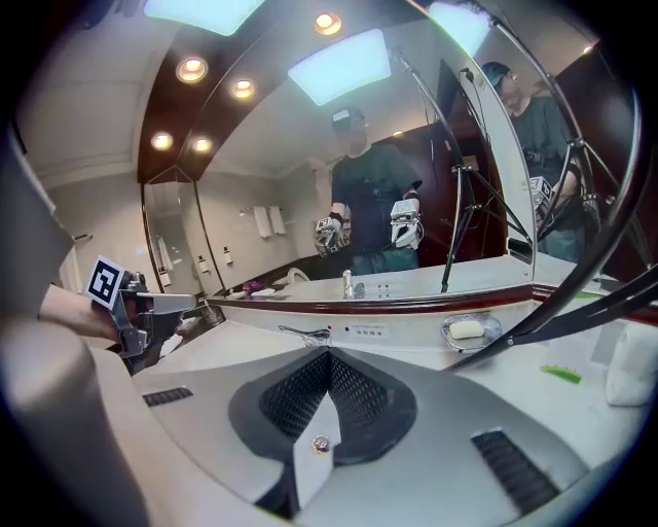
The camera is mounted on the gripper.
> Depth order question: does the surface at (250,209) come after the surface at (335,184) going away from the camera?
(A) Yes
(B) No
A
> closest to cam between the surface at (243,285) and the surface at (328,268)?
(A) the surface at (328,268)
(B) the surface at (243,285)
B
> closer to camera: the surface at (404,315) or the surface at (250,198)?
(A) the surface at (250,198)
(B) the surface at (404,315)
B
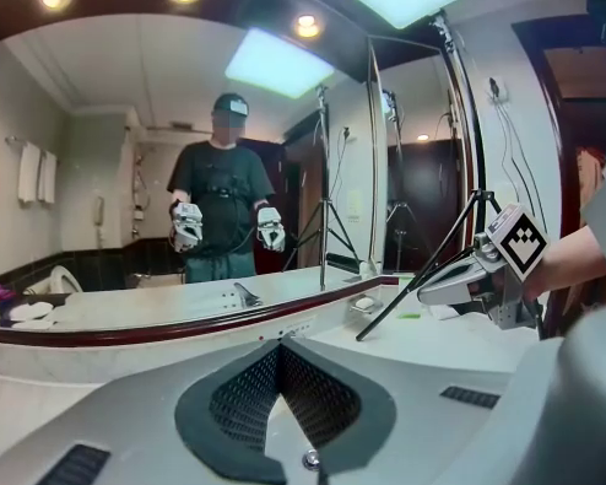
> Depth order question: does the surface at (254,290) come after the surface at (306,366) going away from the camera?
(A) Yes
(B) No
A
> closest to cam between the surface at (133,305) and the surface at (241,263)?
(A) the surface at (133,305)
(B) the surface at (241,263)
A
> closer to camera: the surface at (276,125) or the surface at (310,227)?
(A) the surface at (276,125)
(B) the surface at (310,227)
B
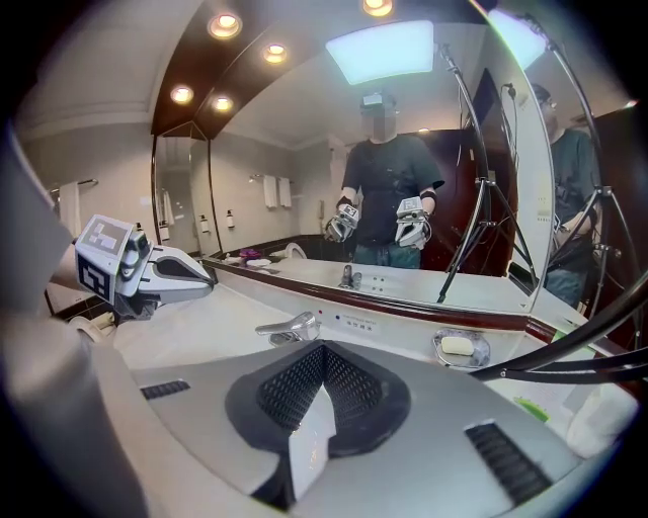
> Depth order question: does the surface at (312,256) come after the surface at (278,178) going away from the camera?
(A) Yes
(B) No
A
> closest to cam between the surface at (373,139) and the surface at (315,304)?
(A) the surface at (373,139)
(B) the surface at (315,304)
B
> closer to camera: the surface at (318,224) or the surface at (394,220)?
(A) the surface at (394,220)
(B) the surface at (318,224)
A
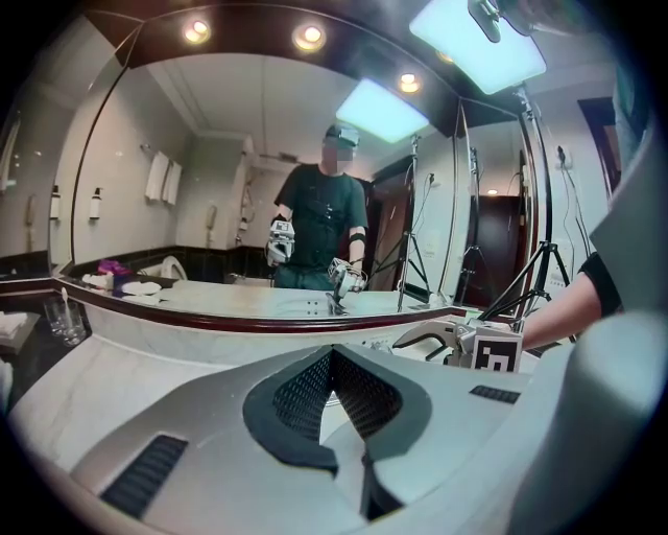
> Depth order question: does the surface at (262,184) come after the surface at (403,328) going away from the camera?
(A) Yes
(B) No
A
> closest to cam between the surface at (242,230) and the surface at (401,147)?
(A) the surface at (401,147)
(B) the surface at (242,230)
A
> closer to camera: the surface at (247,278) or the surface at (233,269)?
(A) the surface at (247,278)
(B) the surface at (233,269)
B
